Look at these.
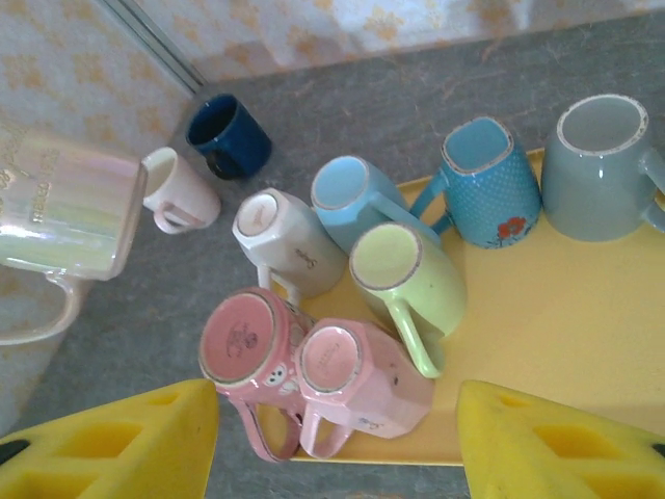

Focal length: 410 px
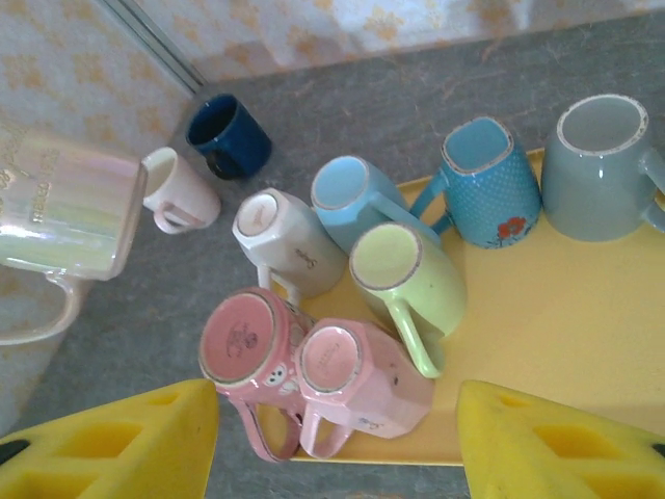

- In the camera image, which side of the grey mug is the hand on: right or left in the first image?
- Left.
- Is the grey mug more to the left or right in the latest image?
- Right.
